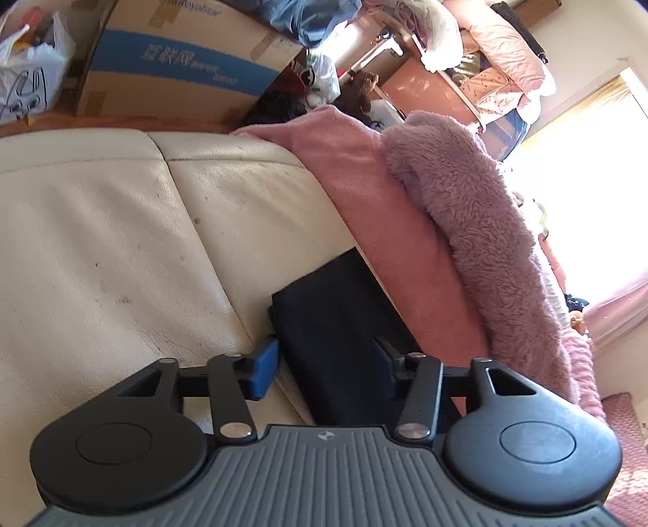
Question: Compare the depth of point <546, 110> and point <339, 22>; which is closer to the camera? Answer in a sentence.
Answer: Of point <546, 110> and point <339, 22>, the shallower in depth is point <339, 22>.

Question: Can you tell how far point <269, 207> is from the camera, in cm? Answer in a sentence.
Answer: The depth of point <269, 207> is 23.3 centimetres.

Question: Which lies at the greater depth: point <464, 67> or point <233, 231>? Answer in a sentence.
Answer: Comparing point <464, 67> with point <233, 231>, the object at greater depth is point <464, 67>.

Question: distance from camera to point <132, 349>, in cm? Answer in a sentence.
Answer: Along the camera's viewing axis, point <132, 349> is 11.5 centimetres out.

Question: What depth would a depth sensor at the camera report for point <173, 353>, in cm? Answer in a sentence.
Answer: The distance from the camera to point <173, 353> is 12.9 centimetres.

